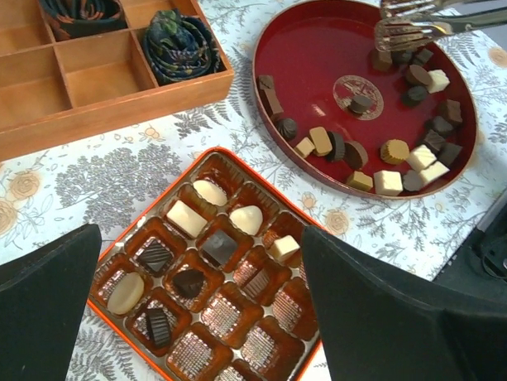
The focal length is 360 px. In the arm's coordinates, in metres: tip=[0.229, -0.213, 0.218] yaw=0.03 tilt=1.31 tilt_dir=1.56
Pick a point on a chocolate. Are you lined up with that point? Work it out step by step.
Chocolate: at (188, 279)
Spot straight below the gripper: (171, 293)
Gap right in the picture ≈ 0.014 m
Gap up in the picture ≈ 0.014 m
Picture right, in the arm's axes = (cos(yaw), sin(yaw)) = (cos(0.03), sin(0.03)) = (1.000, 0.030)
Picture up, in the arm's axes = (-sin(yaw), cos(yaw)) = (-0.030, 1.000)
Move = gap right × picture right + gap up × picture up = 0.014 × (1.000, 0.030) + 0.014 × (-0.030, 1.000) = (0.014, 0.014) m
Goal = tip + move = (0.229, -0.213) + (0.014, 0.014) = (0.243, -0.199) m
Length of the move = √(0.014² + 0.014²) = 0.01980 m
Lined up (within 0.02 m)? 0.01980 < 0.02, so yes
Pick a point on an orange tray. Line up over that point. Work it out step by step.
Orange tray: at (244, 337)
Spot straight below the gripper: (171, 293)
Gap right in the picture ≈ 0.067 m
Gap up in the picture ≈ -0.035 m
Picture right, in the arm's axes = (cos(yaw), sin(yaw)) = (cos(0.03), sin(0.03)) = (1.000, 0.030)
Picture up, in the arm's axes = (-sin(yaw), cos(yaw)) = (-0.030, 1.000)
Move = gap right × picture right + gap up × picture up = 0.067 × (1.000, 0.030) + (-0.035) × (-0.030, 1.000) = (0.068, -0.033) m
Goal = tip + move = (0.229, -0.213) + (0.068, -0.033) = (0.297, -0.246) m
Length of the move = √(0.068² + (-0.033)²) = 0.076 m
Lined up before the move (within 0.02 m)? 0.076 ≥ 0.02, so no
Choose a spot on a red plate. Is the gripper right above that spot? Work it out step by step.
Red plate: at (314, 45)
Spot straight below the gripper: (171, 293)
Gap right in the picture ≈ 0.184 m
Gap up in the picture ≈ 0.335 m
Picture right, in the arm's axes = (cos(yaw), sin(yaw)) = (cos(0.03), sin(0.03)) = (1.000, 0.030)
Picture up, in the arm's axes = (-sin(yaw), cos(yaw)) = (-0.030, 1.000)
Move = gap right × picture right + gap up × picture up = 0.184 × (1.000, 0.030) + 0.335 × (-0.030, 1.000) = (0.174, 0.341) m
Goal = tip + move = (0.229, -0.213) + (0.174, 0.341) = (0.403, 0.128) m
Length of the move = √(0.174² + 0.341²) = 0.383 m
Lined up (within 0.02 m)? 0.383 ≥ 0.02, so no
